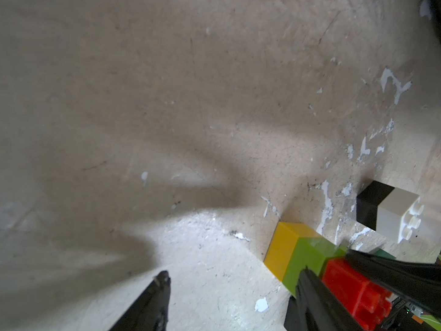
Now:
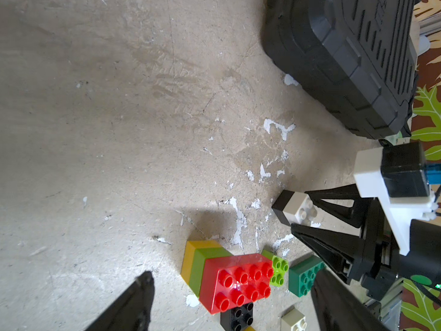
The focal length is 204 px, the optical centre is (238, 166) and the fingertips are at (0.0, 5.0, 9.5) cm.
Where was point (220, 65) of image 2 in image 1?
out of view
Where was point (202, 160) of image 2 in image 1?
[304, 124]
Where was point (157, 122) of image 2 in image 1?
[258, 50]
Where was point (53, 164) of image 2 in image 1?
[94, 110]
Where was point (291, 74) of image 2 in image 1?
out of view
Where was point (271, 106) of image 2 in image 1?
[396, 49]
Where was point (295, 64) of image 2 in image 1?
out of view
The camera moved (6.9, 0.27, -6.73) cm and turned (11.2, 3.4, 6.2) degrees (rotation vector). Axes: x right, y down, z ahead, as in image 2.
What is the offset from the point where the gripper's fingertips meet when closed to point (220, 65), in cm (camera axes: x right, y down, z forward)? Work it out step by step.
In image 1: out of view, so can't triangulate
Estimated depth ≈ 21.0 cm
Right of the camera ≈ -1.9 cm
Down from the camera ≈ -9.7 cm
From the fingertips = (right, down, depth) - fingertips = (-1.9, -9.7, 21.0) - (0.0, 5.0, 9.5) = (-1.9, -14.7, 11.5) cm
Between the fingers? no
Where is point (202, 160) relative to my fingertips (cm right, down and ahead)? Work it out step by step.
In image 1: (304, 124)
Lens distortion: small
Without the rotation = (304, 124) rotated by (-11.2, -3.4, -6.2) degrees = (287, 159)
Shift in x = 287 - 202 = 85 px
Pixels from centre = 287 - 238 = 49 px
Depth = (focal length × move right - pixels from centre × move ahead) / shift = (204 × 6.9 - 49 × (-6.73)) / 85 = (1407.6 - (-329.77)) / 85 = 1737.37 / 85 = 20.4 cm
Right of the camera = (x - centre x) × depth / focal length = (202 - 238) × 20.4 / 204 = -3.6 cm
Down from the camera = (y - centre y) × depth / focal length = (160 - 166) × 20.4 / 204 = -0.6 cm
From the fingertips = (right, down, depth) - fingertips = (-3.6, -0.6, 20.4) - (0.0, 5.0, 9.5) = (-3.6, -5.6, 10.9) cm
Between the fingers? no
